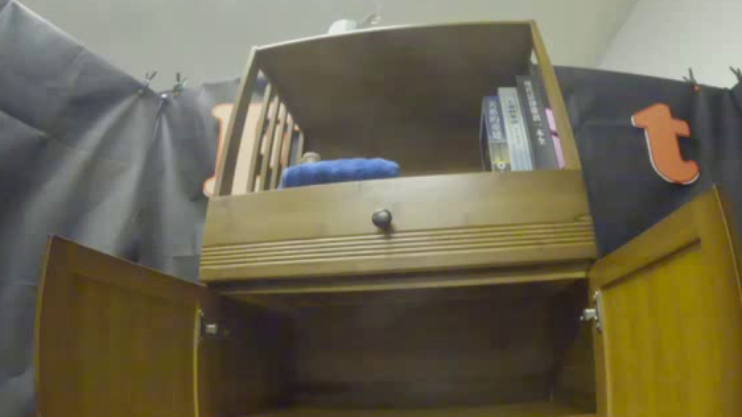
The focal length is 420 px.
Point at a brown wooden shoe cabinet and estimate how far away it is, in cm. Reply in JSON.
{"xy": [400, 228], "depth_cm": 55.7}
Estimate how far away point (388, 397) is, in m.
0.87
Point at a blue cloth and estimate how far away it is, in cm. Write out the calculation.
Pixel: (338, 170)
Edges: (281, 176), (396, 165)
Span in pixels = √((396 - 281)² + (176 - 165)²) = 116 px
Actual span ≈ 17.9 cm
Depth = focal length × actual span / span in pixels = 420 × 17.9 / 116 = 64.8 cm
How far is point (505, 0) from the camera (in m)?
1.90
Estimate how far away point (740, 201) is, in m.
0.96
